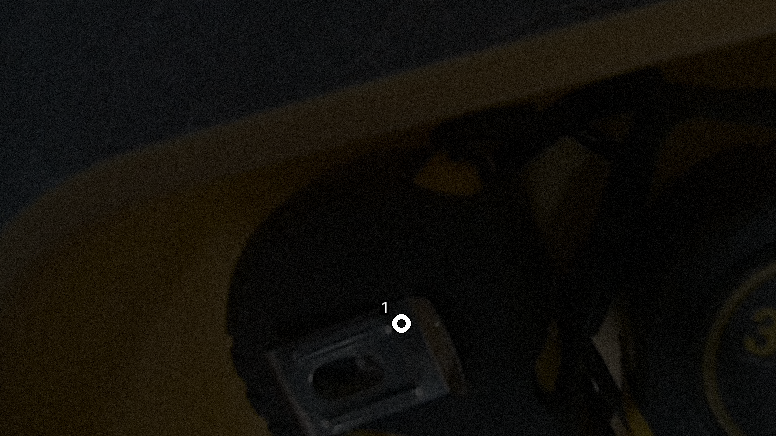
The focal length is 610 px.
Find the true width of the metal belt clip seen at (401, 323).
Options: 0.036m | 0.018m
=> 0.018m
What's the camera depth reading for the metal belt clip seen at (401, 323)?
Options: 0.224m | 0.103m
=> 0.103m
